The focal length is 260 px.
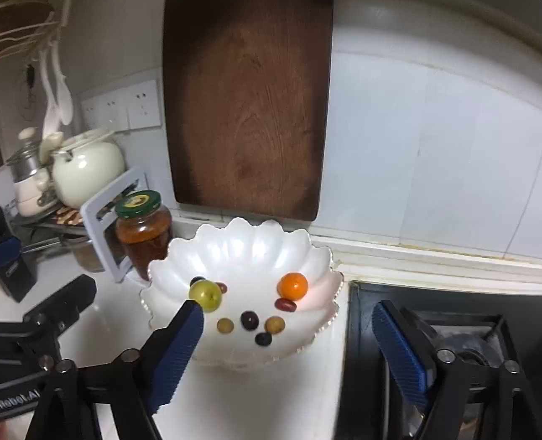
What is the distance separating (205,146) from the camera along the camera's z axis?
0.398 m

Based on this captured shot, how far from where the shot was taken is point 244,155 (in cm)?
38.9

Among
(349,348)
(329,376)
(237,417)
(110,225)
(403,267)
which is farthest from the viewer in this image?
(403,267)

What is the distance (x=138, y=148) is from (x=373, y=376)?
569 millimetres

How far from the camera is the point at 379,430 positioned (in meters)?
0.199

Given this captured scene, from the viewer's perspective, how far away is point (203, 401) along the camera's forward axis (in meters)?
0.249

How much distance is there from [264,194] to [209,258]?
148 millimetres

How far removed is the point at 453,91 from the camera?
0.271m

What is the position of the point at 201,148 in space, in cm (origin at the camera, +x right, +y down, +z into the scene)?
(-11.4, -11.8, 40.2)

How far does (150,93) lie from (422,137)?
1.522 feet

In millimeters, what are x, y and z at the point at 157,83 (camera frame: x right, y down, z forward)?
(-207, -246, 385)

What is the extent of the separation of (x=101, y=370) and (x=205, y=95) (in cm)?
38.0

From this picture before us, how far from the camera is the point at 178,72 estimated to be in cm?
34.4

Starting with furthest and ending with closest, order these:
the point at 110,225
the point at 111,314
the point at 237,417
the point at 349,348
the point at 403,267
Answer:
the point at 403,267 → the point at 110,225 → the point at 111,314 → the point at 349,348 → the point at 237,417

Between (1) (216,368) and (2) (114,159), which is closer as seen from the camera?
(1) (216,368)

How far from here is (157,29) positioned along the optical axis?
33.0 cm

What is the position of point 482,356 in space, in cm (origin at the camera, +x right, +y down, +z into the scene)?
(26.4, 17.1, 20.8)

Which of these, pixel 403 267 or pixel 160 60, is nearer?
pixel 160 60

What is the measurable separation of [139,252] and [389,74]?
46.3cm

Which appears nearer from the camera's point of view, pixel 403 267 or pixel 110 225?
pixel 110 225

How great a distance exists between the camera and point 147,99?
1.323 feet

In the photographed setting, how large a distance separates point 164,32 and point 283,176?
31.9 cm

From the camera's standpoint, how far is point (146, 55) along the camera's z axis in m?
0.361
